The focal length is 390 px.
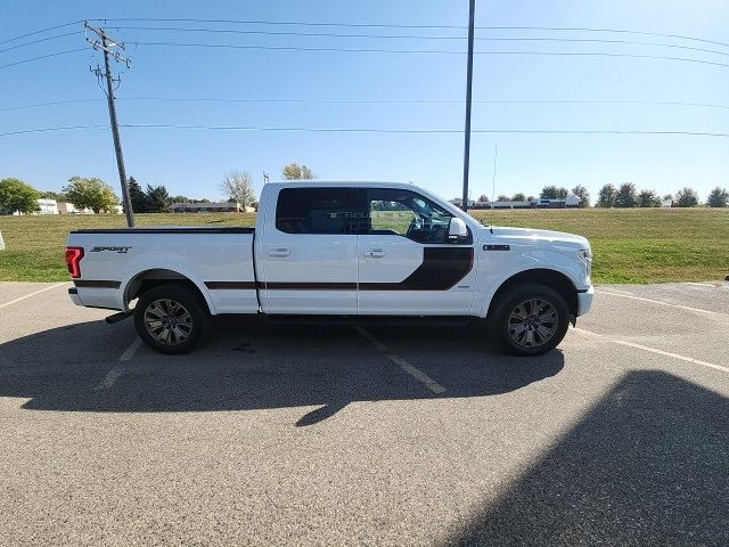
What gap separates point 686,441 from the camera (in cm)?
299

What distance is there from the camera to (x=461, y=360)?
15.2 feet

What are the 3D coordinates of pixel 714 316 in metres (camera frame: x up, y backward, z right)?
(-0.74, -6.76, 6.04)

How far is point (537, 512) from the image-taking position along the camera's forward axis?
2.27 metres

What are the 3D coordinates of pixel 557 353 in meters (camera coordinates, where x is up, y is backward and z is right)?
(-1.00, -4.89, 2.40)

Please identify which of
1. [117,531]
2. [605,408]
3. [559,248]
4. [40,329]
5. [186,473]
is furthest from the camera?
[40,329]

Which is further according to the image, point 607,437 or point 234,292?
point 234,292

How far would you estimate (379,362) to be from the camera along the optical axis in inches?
179

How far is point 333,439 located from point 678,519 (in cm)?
218

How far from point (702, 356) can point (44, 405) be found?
715 cm

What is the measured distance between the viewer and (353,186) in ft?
15.4

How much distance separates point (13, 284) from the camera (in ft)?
32.1

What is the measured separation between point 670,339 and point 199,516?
6.18 metres

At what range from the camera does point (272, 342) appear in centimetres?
525

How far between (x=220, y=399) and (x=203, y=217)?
6479 cm

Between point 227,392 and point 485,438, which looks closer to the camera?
point 485,438

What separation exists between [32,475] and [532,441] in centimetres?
350

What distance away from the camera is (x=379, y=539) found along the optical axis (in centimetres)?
208

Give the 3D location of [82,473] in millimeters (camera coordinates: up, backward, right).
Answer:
(-1329, -2609, -1875)

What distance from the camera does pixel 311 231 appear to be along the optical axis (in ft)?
15.1

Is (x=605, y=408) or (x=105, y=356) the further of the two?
(x=105, y=356)

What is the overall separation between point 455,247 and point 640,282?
27.4ft

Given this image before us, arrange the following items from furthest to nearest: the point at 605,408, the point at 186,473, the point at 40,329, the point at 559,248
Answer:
the point at 40,329
the point at 559,248
the point at 605,408
the point at 186,473
